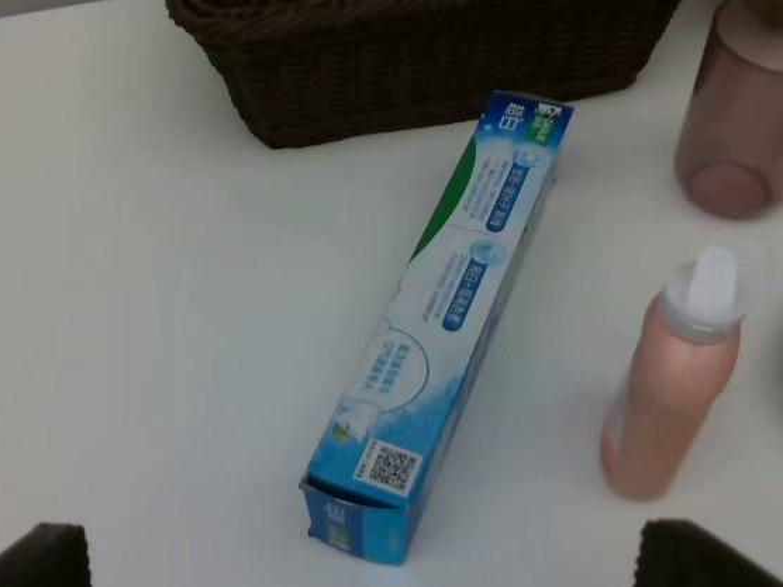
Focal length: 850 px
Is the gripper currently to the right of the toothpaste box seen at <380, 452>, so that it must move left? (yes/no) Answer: No
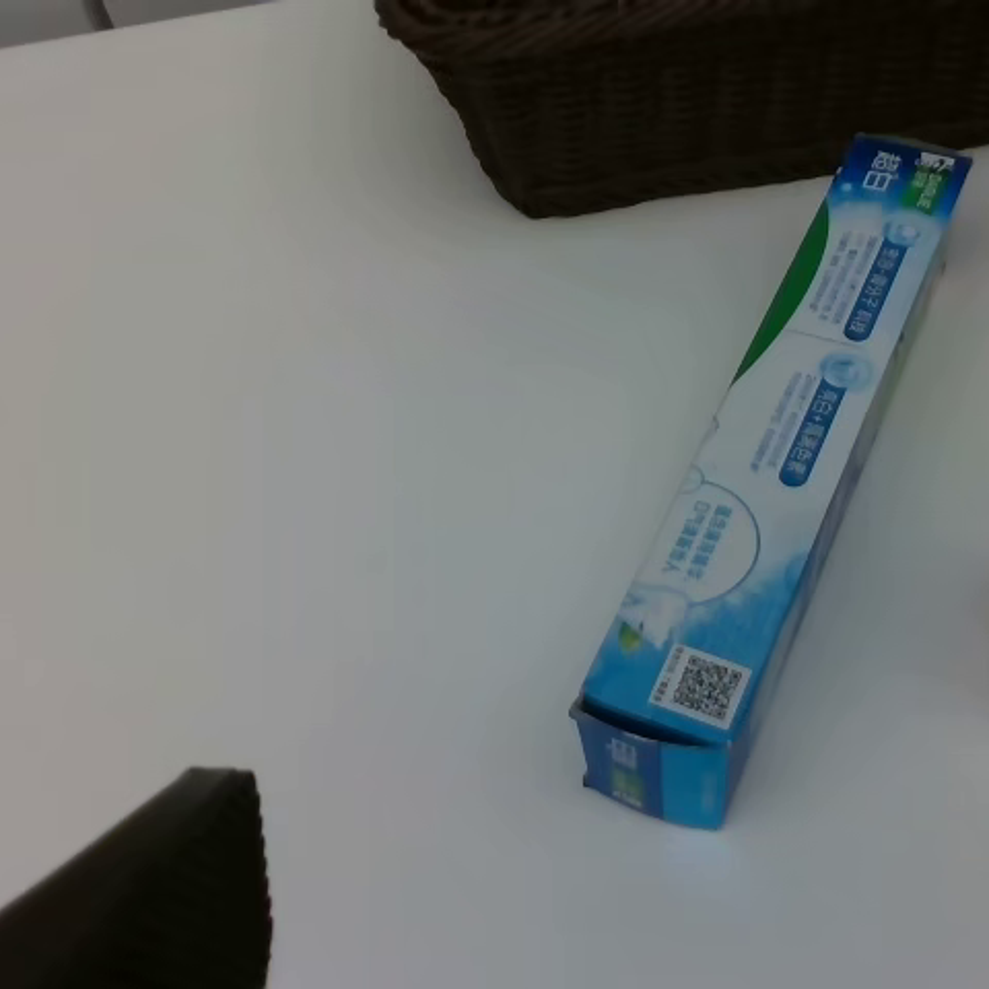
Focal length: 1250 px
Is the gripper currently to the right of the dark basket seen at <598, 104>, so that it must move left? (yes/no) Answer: Yes
